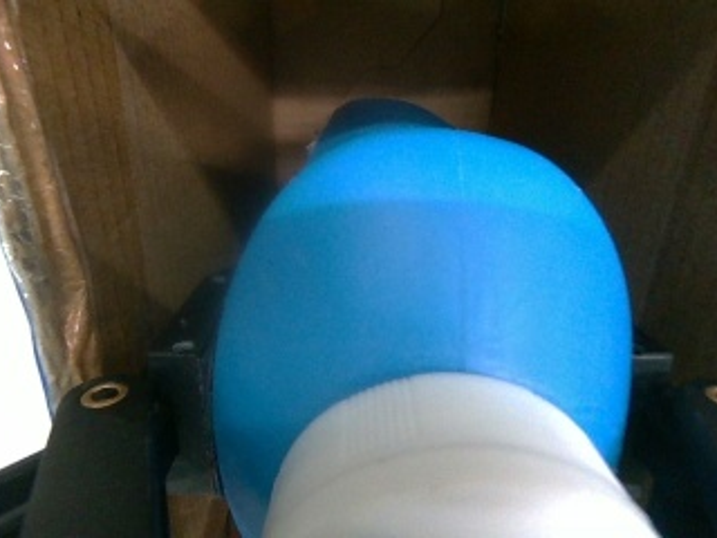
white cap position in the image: x=449, y=460
